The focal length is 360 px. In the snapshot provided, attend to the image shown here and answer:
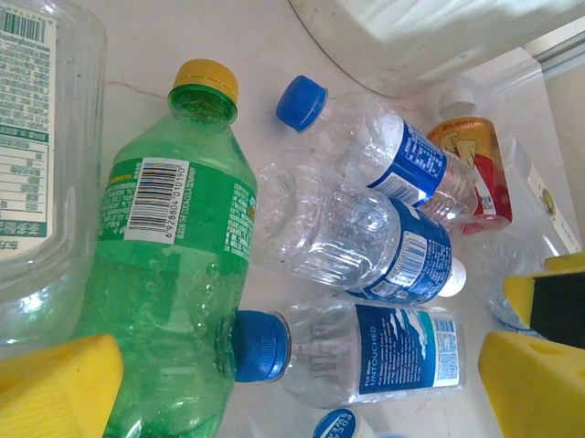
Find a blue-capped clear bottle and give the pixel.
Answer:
[366, 354]

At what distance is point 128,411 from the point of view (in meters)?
0.109

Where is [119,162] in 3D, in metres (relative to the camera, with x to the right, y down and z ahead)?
(-0.064, -0.021, 0.132)

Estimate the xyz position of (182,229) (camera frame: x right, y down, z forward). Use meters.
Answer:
(-0.038, 0.004, 0.122)

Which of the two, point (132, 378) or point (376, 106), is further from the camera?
point (376, 106)

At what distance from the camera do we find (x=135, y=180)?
0.414ft

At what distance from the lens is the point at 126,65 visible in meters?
0.184

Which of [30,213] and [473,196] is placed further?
[473,196]

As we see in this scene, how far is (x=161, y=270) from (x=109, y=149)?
85 millimetres

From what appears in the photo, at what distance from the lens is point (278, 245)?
0.165 m

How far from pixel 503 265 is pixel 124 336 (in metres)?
0.390

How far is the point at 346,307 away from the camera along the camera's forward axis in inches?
6.82

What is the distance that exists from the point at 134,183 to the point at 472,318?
31.7cm

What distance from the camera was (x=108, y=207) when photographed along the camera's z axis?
0.126 m

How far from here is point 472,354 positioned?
31.6cm

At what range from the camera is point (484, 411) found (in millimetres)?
310

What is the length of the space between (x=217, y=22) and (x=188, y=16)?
1.9cm

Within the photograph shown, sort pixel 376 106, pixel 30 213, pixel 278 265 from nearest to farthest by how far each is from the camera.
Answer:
pixel 30 213
pixel 278 265
pixel 376 106
